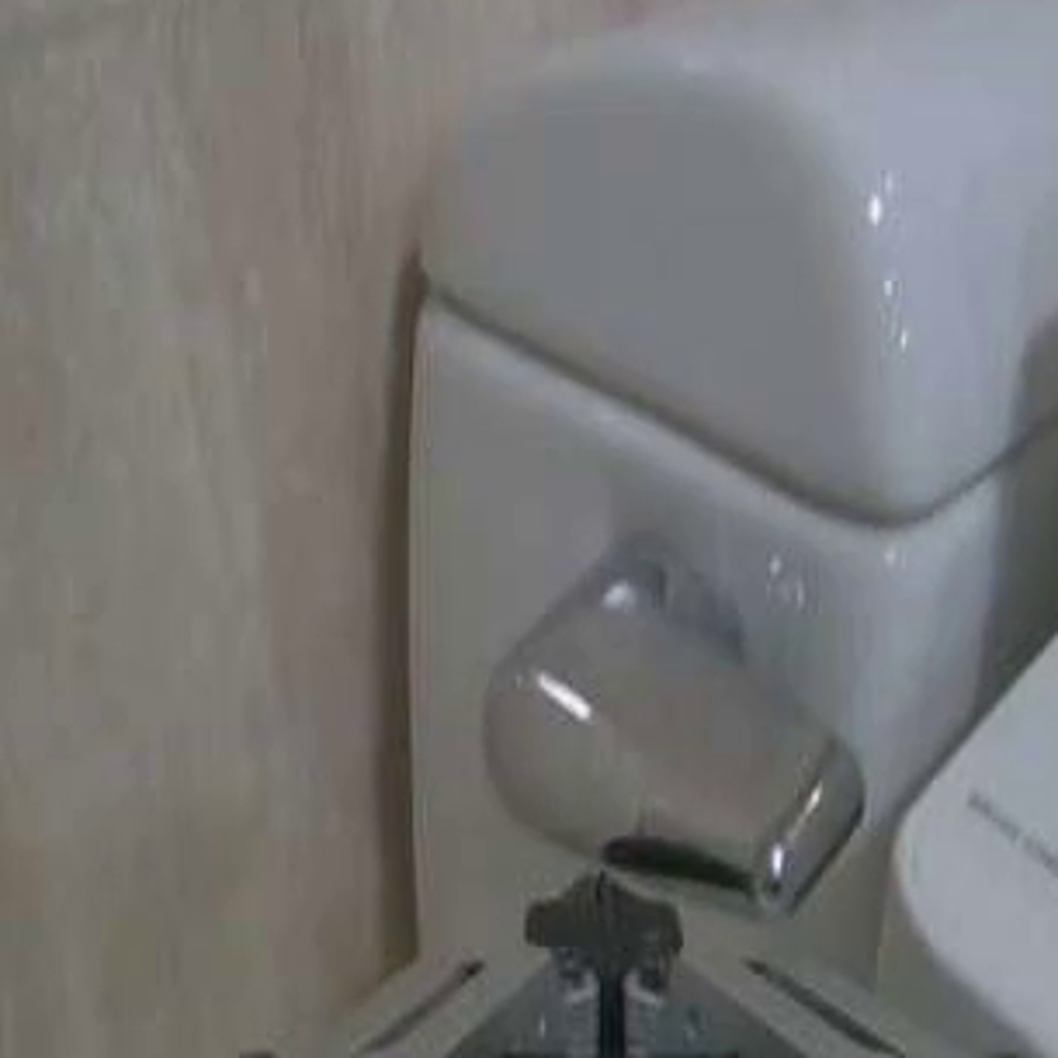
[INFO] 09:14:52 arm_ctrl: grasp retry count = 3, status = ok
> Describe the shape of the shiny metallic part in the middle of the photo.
It is a chunky, rounded lever that tapers towards a flatter end at the lower right.
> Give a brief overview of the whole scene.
A glossy white toilet cistern with a lid stands against a beige, streaky wall, and a chrome flush lever is fitted to its side. Part of a white panel with small dark lettering is visible at the right. The tips of a gripper reach in from the bottom edge.
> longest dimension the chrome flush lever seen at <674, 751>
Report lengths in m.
~0.07 m
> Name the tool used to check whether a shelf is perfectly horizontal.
A spirit level
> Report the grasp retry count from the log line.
The grasp retry count is 3.
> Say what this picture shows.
It shows a close view of a white toilet cistern with a chrome flush lever, with a gripper at the bottom edge.
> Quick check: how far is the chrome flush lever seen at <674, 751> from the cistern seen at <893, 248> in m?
~0.08 m
